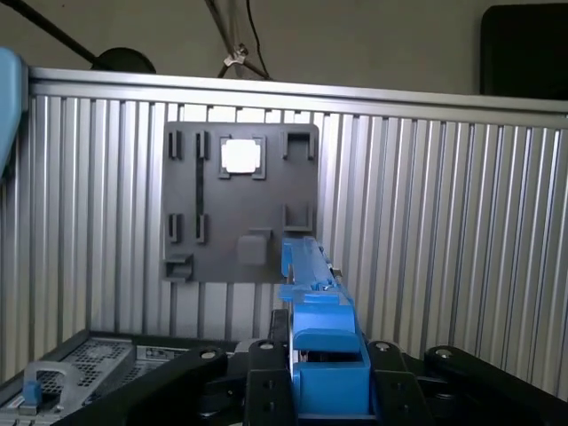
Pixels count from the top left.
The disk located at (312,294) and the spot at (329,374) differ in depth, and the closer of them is the spot at (329,374).
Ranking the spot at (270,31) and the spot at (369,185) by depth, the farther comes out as the spot at (270,31).
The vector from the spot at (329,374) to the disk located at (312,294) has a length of 32 mm.
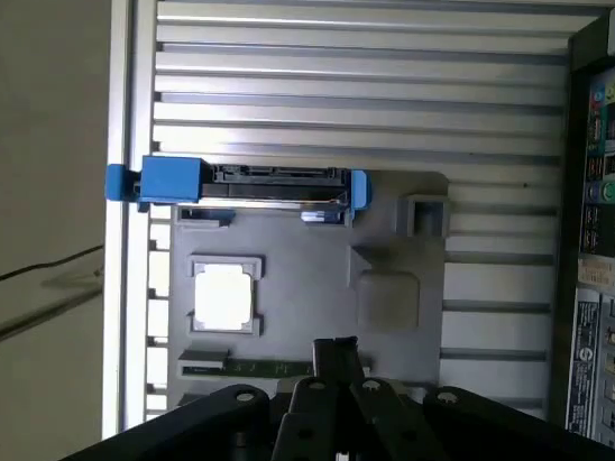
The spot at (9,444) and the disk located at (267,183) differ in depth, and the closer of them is the disk located at (267,183).
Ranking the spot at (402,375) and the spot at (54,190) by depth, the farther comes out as the spot at (54,190).
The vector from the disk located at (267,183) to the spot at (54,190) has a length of 1141 mm.
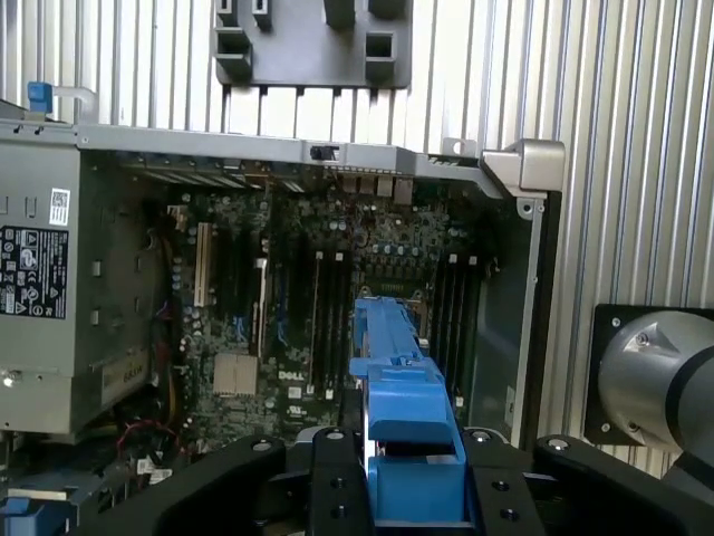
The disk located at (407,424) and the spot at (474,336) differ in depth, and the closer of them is the disk located at (407,424).
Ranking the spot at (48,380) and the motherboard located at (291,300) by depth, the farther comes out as the motherboard located at (291,300).
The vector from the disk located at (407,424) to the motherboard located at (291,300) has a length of 367 mm.
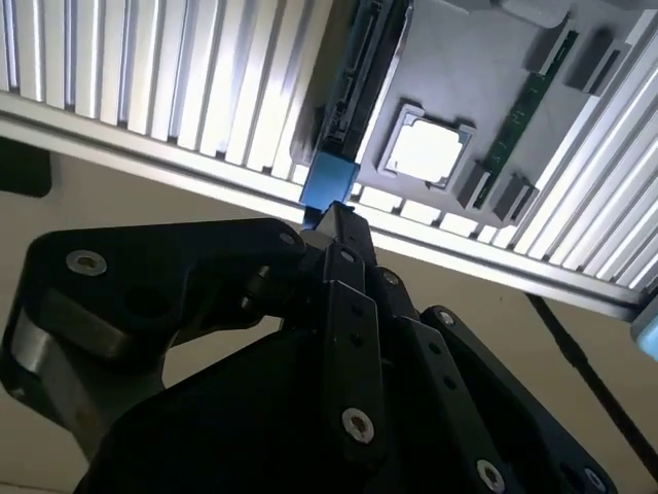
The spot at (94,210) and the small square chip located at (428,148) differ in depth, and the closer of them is the small square chip located at (428,148).
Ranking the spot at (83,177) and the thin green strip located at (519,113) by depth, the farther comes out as the spot at (83,177).
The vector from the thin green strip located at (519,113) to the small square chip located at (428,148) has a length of 71 mm.
